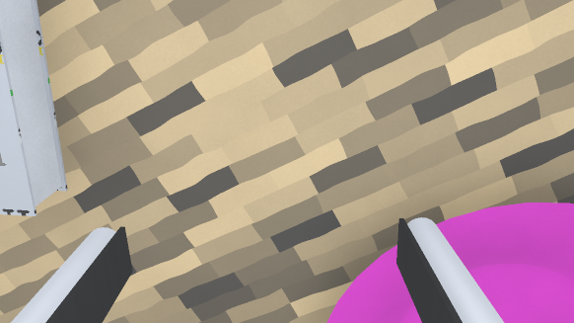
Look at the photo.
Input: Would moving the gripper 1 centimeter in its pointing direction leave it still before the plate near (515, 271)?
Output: yes
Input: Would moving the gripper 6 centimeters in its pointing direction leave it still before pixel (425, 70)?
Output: no
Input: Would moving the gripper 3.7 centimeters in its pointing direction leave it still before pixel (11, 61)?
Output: no
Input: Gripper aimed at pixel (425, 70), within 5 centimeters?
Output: no
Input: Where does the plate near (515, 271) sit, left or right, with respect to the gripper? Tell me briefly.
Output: Right.
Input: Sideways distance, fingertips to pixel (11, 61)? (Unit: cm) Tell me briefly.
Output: Maybe 7.9 centimeters left.
